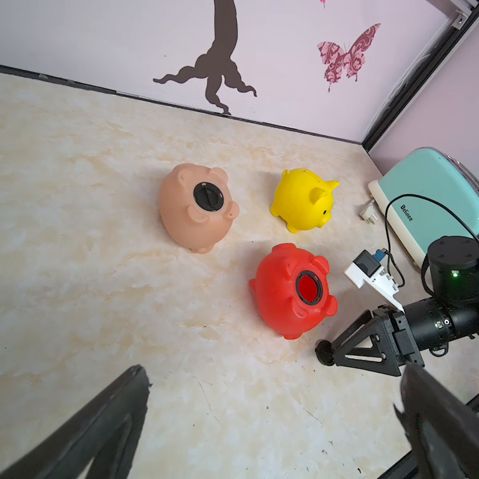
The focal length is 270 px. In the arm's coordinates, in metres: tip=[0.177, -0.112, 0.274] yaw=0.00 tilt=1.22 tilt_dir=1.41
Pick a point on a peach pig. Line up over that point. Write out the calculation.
Peach pig: pixel (183, 224)
Where the gripper would land: (170, 446)
Gap right in the image ≈ -0.044 m (measured parallel to the ground, though from here the point appears right of the landing spot)
Gap up in the image ≈ 0.216 m
Image right, in the arm's axes = (cos(yaw), sin(yaw)) = (cos(0.00), sin(0.00)) = (1.000, 0.000)
Image up, in the arm's axes = (-sin(yaw), cos(yaw)) = (0.000, 1.000)
Move = gap right × image right + gap up × image up = -0.044 × (1.000, 0.000) + 0.216 × (0.000, 1.000) = (-0.044, 0.216) m
Target = tip + move = (0.177, -0.112) + (-0.044, 0.216) = (0.133, 0.104) m
Distance to move = √((-0.044)² + 0.216²) = 0.220 m
Lined up before the move (within 0.02 m)? 0.220 ≥ 0.02, so no
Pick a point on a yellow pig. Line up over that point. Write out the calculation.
Yellow pig: pixel (299, 198)
Where the gripper would land: (170, 446)
Gap right in the image ≈ 0.138 m
Gap up in the image ≈ 0.336 m
Image right, in the arm's axes = (cos(yaw), sin(yaw)) = (cos(0.00), sin(0.00)) = (1.000, 0.000)
Image up, in the arm's axes = (-sin(yaw), cos(yaw)) = (0.000, 1.000)
Move = gap right × image right + gap up × image up = 0.138 × (1.000, 0.000) + 0.336 × (0.000, 1.000) = (0.138, 0.336) m
Target = tip + move = (0.177, -0.112) + (0.138, 0.336) = (0.315, 0.224) m
Distance to move = √(0.138² + 0.336²) = 0.363 m
Lined up before the move (within 0.02 m)? 0.363 ≥ 0.02, so no
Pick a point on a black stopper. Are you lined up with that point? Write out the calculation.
Black stopper: pixel (208, 196)
Where the gripper would land: (170, 446)
Gap right in the image ≈ -0.022 m (measured parallel to the ground, though from here the point appears right of the landing spot)
Gap up in the image ≈ 0.250 m
Image right, in the arm's axes = (cos(yaw), sin(yaw)) = (cos(0.00), sin(0.00)) = (1.000, 0.000)
Image up, in the arm's axes = (-sin(yaw), cos(yaw)) = (0.000, 1.000)
Move = gap right × image right + gap up × image up = -0.022 × (1.000, 0.000) + 0.250 × (0.000, 1.000) = (-0.022, 0.250) m
Target = tip + move = (0.177, -0.112) + (-0.022, 0.250) = (0.155, 0.138) m
Distance to move = √((-0.022)² + 0.250²) = 0.251 m
Lined up (within 0.02 m)? 0.251 ≥ 0.02, so no
